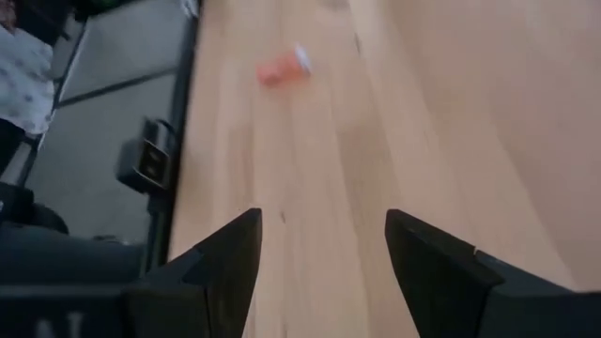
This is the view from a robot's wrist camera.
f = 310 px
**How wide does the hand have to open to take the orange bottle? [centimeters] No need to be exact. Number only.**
3

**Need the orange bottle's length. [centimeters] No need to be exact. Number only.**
7

